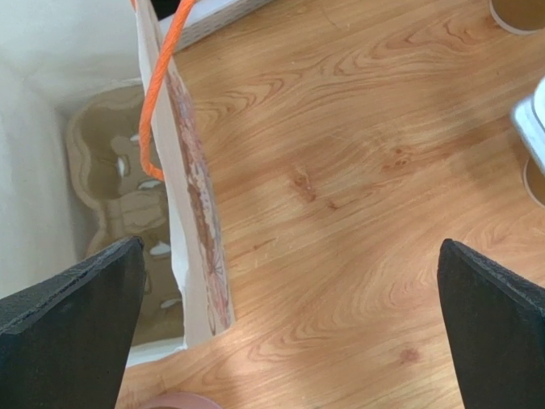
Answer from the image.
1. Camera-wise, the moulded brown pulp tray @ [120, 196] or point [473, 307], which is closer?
point [473, 307]
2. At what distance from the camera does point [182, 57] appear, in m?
0.493 meters
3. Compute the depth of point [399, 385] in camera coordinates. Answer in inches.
17.2 inches
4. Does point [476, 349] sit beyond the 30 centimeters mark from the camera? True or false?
false
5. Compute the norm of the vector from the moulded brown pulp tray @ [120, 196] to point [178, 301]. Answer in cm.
10.2 centimeters
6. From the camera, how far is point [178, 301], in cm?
45.1 centimeters
